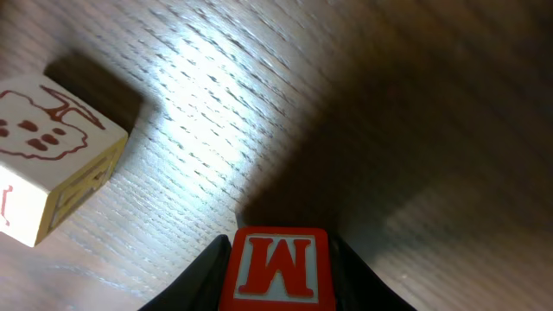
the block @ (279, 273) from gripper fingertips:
1.9cm
